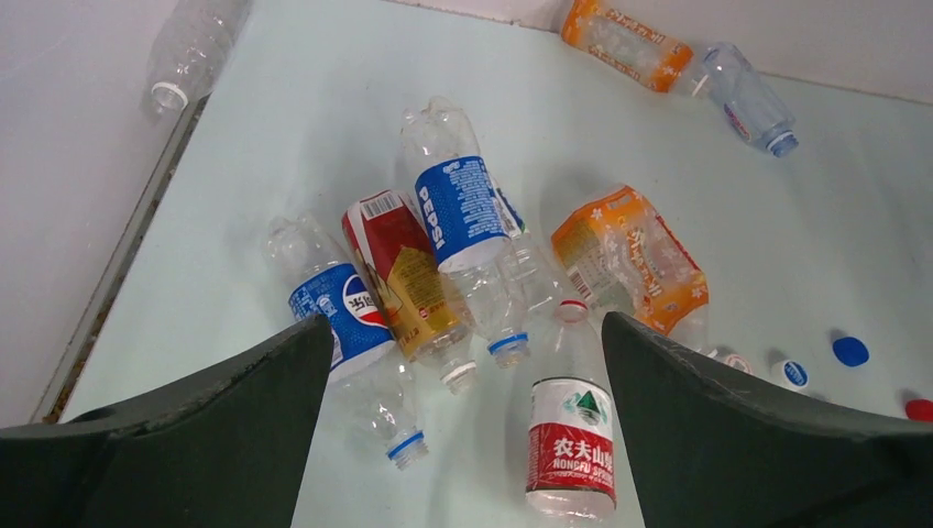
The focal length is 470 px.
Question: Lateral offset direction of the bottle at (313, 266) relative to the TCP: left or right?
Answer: The bottle at (313, 266)? left.

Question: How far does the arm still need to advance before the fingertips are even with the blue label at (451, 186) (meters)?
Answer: 0.204m ahead.

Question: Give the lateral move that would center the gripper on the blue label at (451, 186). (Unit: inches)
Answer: About 0.4in left, I think.

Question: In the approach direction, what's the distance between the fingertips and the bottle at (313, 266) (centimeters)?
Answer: Roughly 16.4cm.

